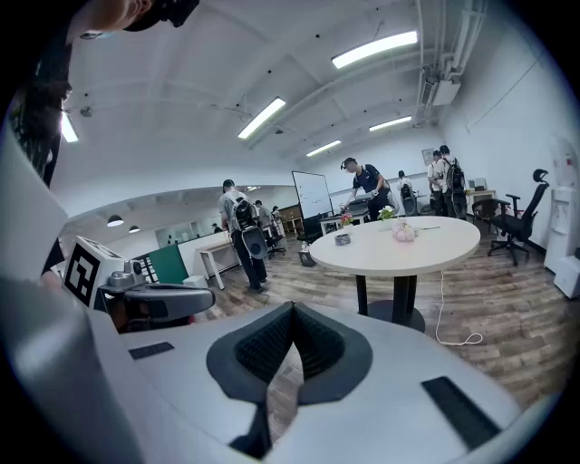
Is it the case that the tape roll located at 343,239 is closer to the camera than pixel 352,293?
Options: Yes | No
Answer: Yes
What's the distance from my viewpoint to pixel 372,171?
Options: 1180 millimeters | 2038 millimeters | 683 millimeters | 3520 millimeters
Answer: 2038 millimeters
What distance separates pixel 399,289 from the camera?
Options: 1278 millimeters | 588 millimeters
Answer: 588 millimeters
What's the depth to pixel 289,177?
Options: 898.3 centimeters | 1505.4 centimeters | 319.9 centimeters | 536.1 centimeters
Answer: 536.1 centimeters
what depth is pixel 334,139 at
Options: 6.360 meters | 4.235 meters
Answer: 4.235 meters
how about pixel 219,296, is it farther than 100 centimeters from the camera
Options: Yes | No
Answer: Yes
